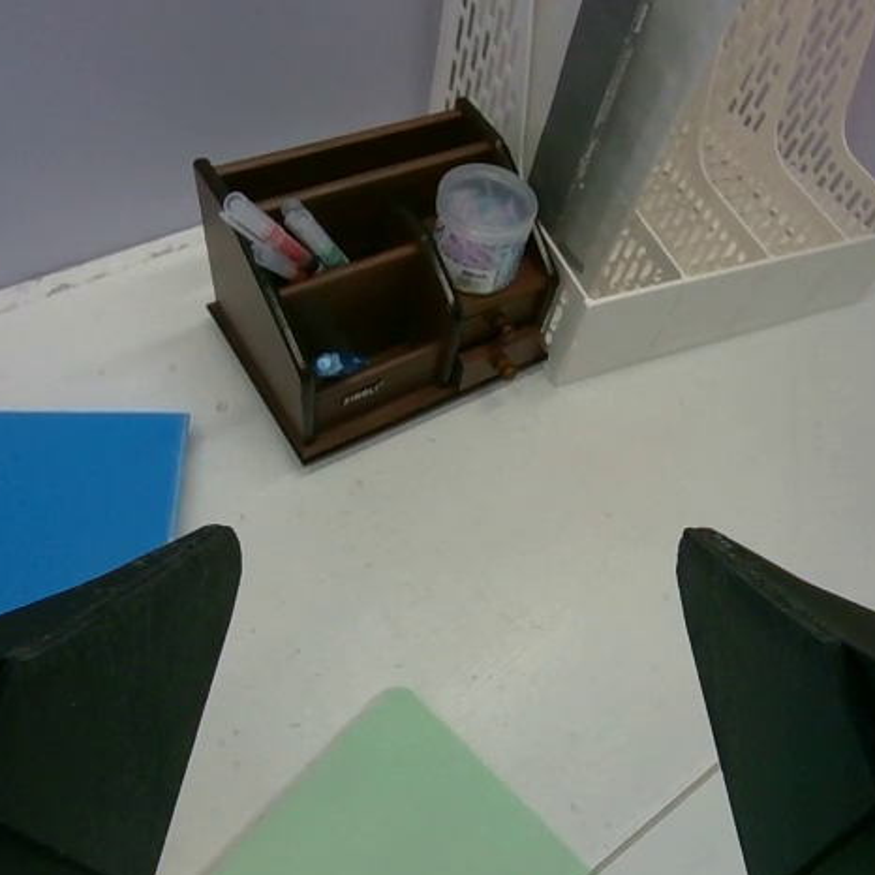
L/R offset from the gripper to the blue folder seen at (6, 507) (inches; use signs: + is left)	+10
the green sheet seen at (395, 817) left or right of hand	left
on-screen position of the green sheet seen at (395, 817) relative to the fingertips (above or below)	below
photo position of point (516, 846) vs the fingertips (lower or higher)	lower
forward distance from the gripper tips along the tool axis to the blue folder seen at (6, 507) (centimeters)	16
